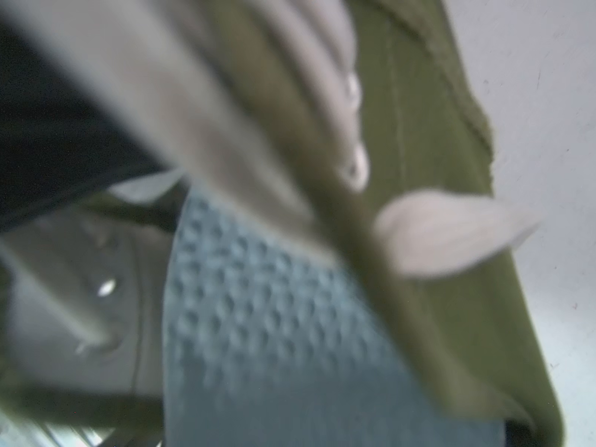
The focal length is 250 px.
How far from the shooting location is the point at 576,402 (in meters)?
0.149

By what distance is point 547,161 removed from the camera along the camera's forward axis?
154 millimetres

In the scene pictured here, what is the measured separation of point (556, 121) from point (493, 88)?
0.128 ft

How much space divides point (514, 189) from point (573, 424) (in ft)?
0.434

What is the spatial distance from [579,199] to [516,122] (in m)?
0.054

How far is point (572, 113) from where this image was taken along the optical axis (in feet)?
0.500

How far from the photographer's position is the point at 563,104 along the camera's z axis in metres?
0.153

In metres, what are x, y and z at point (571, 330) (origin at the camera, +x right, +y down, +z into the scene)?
(0.157, 0.057, 0.150)

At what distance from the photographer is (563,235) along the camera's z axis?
153 mm

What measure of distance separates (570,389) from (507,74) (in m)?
0.176

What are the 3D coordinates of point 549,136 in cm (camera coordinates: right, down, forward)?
(14.6, -4.7, 15.4)

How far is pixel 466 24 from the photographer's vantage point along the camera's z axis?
15.8 centimetres

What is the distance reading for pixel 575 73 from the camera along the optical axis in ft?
0.499

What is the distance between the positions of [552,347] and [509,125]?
124 millimetres

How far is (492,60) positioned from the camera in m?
0.157

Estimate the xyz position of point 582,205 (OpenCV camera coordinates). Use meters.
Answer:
(0.163, -0.010, 0.152)

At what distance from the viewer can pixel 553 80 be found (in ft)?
0.504
